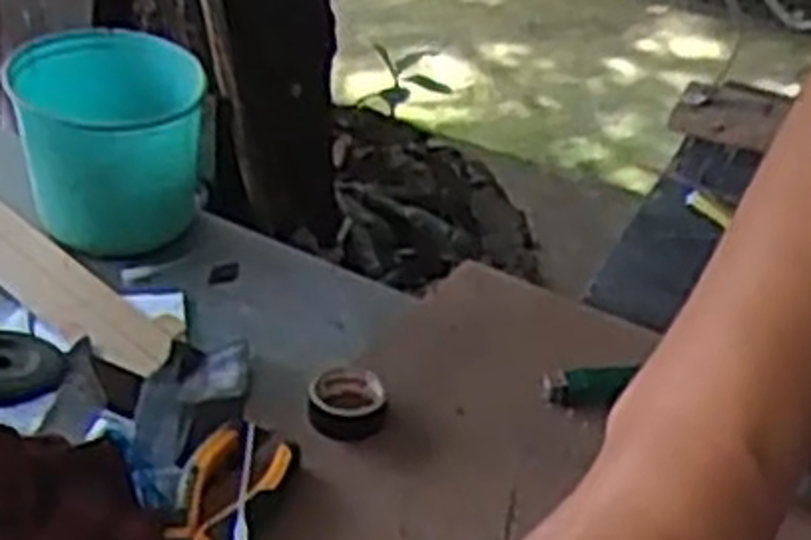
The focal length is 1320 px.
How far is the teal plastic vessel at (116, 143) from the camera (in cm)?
87.9
